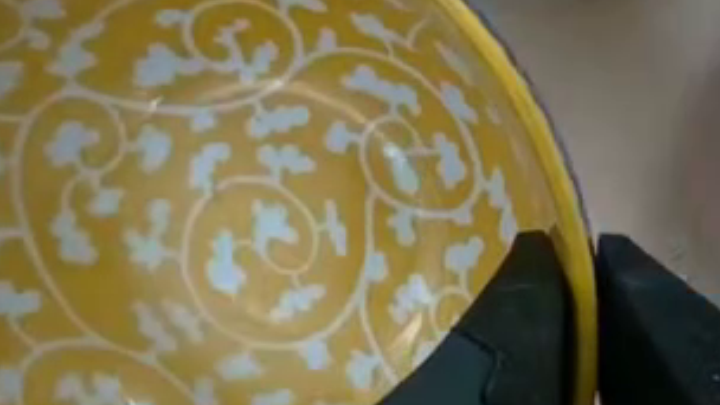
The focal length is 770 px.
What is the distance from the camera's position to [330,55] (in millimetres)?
155

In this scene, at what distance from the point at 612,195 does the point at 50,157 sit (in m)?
0.187

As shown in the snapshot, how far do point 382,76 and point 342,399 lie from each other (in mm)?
67

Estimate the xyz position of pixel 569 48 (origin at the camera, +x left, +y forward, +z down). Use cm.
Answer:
(-8.2, 29.2, -6.0)

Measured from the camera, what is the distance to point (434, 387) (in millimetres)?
65

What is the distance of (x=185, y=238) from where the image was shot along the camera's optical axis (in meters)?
0.172

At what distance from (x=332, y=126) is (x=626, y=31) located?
0.176 m

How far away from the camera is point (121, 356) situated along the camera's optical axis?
17.0 cm

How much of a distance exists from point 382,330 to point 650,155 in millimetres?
158

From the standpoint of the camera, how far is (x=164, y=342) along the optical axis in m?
0.171

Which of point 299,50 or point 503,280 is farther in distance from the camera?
point 299,50

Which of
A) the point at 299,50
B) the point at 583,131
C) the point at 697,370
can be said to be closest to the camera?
the point at 697,370

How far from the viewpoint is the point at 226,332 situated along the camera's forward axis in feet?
0.564

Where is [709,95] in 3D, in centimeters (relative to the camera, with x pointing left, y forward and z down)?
(-13.4, 27.8, -4.1)

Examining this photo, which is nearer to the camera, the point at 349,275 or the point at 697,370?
the point at 697,370

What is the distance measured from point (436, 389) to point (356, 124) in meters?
0.101

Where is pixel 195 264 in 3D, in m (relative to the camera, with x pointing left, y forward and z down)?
(0.033, 0.172, 0.012)

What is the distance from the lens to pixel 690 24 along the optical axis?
0.287 meters

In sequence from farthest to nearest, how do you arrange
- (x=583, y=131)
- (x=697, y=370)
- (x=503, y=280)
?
(x=583, y=131) > (x=503, y=280) > (x=697, y=370)

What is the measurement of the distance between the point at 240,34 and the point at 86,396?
0.251 feet

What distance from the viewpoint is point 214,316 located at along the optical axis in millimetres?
172

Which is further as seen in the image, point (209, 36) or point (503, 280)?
point (209, 36)

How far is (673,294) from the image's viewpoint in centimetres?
8.2
